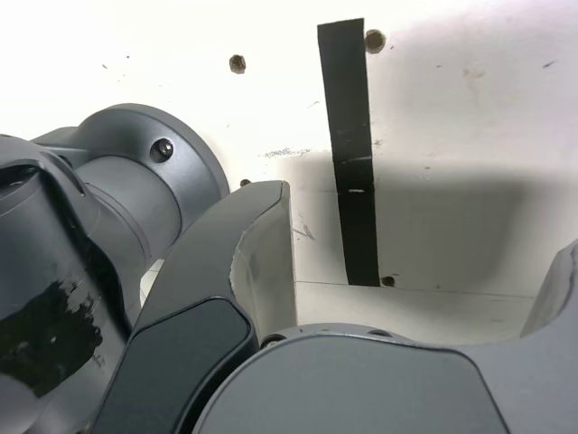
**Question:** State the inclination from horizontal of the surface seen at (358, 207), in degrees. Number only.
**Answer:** 0

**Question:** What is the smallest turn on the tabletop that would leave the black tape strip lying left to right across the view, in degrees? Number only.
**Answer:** 80

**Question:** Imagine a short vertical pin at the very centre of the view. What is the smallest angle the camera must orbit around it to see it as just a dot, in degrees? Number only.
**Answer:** 37

